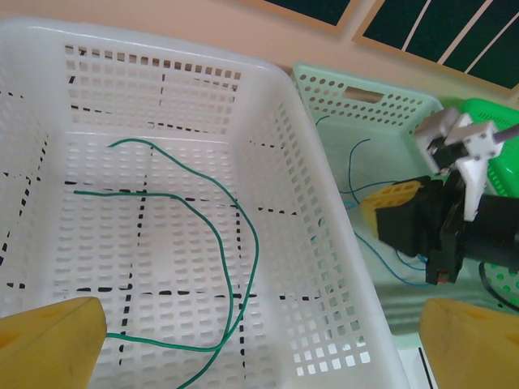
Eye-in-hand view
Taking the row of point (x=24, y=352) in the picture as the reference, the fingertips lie above it.
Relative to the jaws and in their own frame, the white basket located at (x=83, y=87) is 17.3cm to the left, 3.0cm up and 25.5cm forward.
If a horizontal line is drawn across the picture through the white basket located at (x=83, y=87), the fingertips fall below it.
